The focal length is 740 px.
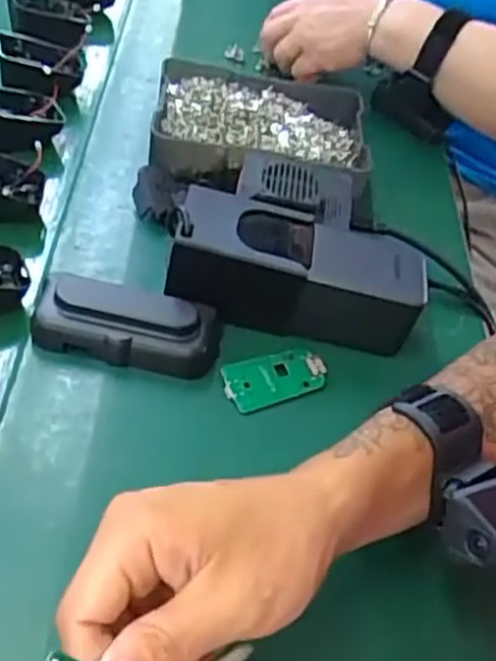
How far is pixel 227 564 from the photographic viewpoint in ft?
0.821

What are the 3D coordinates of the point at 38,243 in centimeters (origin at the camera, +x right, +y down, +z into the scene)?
(-14.8, -6.0, 52.7)

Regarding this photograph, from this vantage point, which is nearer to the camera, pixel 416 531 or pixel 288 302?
pixel 416 531

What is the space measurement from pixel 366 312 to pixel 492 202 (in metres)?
0.369

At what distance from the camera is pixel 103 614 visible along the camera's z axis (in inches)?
9.40

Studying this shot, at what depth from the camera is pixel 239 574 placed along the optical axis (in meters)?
0.249

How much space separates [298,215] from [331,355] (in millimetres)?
91

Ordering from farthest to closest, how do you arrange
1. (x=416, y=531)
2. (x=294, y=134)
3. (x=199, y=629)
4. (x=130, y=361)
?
(x=294, y=134) > (x=130, y=361) > (x=416, y=531) > (x=199, y=629)

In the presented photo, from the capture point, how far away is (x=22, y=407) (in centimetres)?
39.2

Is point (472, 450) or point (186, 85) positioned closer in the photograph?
point (472, 450)

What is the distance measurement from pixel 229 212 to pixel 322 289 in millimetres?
75

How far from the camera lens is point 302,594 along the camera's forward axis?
0.849ft

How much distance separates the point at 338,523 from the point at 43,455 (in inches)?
6.89

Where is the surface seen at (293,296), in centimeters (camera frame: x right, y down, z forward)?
(2.7, -2.0, 45.2)

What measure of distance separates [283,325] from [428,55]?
30.8cm

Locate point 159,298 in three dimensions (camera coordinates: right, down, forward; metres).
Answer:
(-0.054, -0.018, 0.449)

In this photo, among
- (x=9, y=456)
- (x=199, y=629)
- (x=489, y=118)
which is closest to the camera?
(x=199, y=629)

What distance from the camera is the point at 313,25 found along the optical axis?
26.23 inches

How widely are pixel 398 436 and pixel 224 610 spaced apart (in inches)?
4.82

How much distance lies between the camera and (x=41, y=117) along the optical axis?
581 millimetres

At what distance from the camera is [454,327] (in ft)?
1.668

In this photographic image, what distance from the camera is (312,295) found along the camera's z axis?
0.450 meters

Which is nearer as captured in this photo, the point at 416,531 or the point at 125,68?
the point at 416,531
